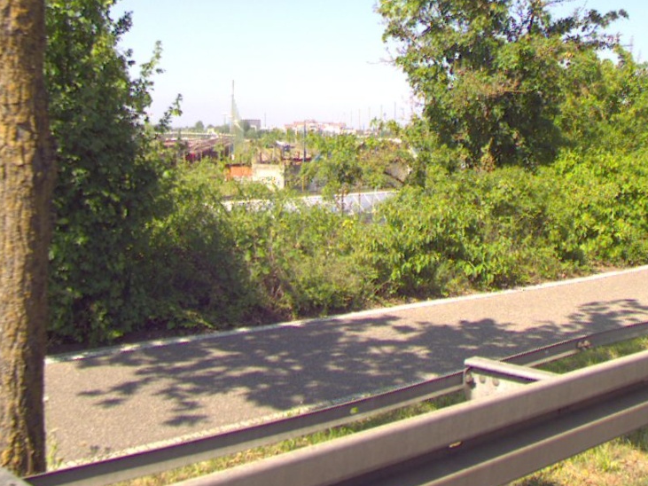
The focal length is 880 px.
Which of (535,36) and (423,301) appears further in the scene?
(535,36)

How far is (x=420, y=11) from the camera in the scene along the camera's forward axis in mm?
15628

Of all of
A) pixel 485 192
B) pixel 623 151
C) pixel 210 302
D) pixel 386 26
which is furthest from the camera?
pixel 386 26

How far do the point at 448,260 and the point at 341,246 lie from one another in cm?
166

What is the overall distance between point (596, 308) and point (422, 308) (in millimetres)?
1852

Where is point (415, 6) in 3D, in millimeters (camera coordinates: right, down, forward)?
(1620, -4017, 15458)

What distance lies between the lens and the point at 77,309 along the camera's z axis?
20.6 ft

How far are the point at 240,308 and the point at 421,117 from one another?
8551 millimetres

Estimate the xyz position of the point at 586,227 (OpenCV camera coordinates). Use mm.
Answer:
(3754, -227, 12959)

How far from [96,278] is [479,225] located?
609 centimetres

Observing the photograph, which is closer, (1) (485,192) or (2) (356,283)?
(2) (356,283)

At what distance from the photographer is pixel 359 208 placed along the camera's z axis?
9.75 meters

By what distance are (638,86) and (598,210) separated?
8.34m

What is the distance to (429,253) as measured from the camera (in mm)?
9880

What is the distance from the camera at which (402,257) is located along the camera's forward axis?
8961 mm

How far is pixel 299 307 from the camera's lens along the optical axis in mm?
7765

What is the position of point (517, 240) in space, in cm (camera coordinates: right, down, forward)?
(236, -4, 1100)

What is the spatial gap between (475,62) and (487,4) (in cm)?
93

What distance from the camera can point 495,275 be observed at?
33.7 feet

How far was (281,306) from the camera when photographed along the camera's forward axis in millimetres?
7614

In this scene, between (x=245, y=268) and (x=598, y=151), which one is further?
(x=598, y=151)

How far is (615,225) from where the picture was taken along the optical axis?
12628 mm

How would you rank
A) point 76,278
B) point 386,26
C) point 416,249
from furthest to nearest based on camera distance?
point 386,26
point 416,249
point 76,278
